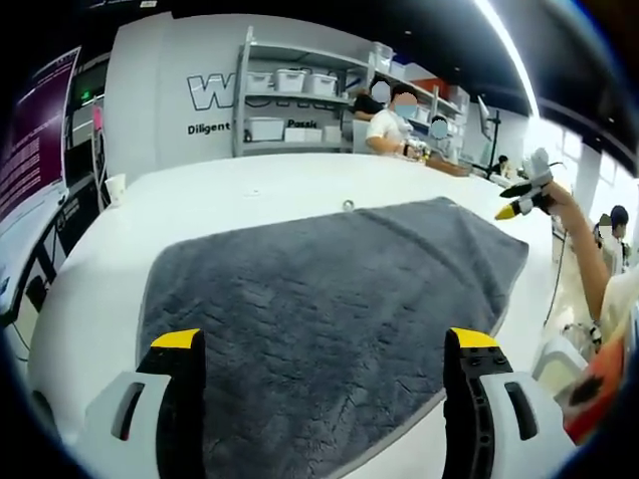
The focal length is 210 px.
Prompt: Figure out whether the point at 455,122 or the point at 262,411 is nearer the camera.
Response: The point at 262,411.

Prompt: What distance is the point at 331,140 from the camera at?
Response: 253 cm.

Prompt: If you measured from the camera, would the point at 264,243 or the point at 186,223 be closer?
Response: The point at 264,243.

